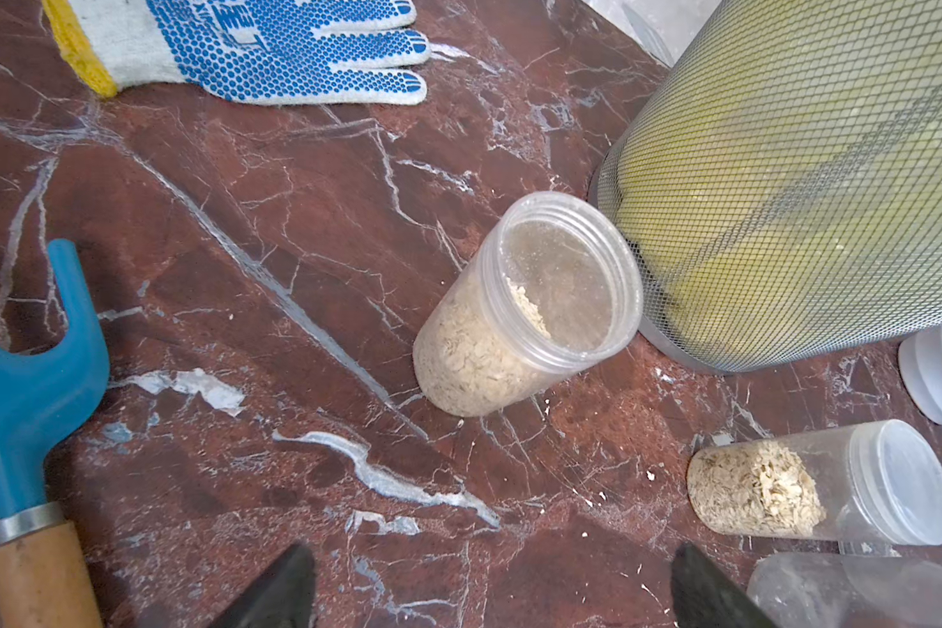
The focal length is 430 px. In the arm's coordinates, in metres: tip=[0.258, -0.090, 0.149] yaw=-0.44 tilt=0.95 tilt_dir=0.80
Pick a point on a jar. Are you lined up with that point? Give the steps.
Jar: pixel (851, 483)
Where the gripper would land if lowered straight down: (381, 544)
Gap right in the image ≈ 0.206 m
Gap up in the image ≈ 0.025 m
Image right, in the arm's axes = (cos(yaw), sin(yaw)) = (cos(-0.44), sin(-0.44)) = (0.905, -0.426)
Image up, in the arm's axes = (-sin(yaw), cos(yaw)) = (0.426, 0.905)
Move = gap right * image right + gap up * image up = 0.206 * (0.905, -0.426) + 0.025 * (0.426, 0.905) = (0.197, -0.065) m
Goal = tip + move = (0.258, -0.090) + (0.197, -0.065) = (0.455, -0.155) m
Distance to move = sqrt(0.197^2 + (-0.065)^2) = 0.207 m
Lined up (within 0.02 m)? 0.207 >= 0.02, so no
